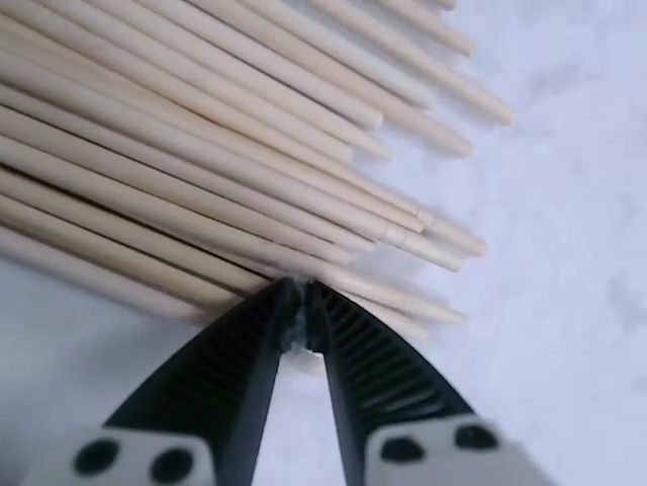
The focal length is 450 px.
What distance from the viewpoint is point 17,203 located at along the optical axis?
11.7 cm

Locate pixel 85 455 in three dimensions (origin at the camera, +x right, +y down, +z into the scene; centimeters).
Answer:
(-4.0, 3.5, 7.5)

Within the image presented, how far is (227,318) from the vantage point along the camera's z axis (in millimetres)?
115

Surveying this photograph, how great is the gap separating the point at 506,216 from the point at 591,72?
6.2cm

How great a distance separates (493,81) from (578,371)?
113 millimetres

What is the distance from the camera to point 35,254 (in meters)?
0.118

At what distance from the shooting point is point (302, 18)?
13.4cm

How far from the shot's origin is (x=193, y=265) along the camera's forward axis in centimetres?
12.9

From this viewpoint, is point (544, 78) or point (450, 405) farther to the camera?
point (544, 78)

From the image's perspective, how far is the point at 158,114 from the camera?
0.403 ft

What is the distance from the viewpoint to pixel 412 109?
0.147 metres

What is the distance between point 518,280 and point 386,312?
0.176 ft

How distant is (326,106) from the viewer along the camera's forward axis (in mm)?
140

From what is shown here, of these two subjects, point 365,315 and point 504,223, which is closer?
point 365,315

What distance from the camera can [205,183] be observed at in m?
0.127

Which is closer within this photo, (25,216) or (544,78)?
(25,216)

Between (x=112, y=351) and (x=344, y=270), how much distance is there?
69 millimetres

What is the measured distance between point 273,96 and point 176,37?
3.0 cm

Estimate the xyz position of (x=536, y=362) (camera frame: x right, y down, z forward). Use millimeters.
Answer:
(76, 45, 170)

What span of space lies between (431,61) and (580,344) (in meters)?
0.119

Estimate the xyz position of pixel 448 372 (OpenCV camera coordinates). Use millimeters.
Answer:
(41, 45, 161)
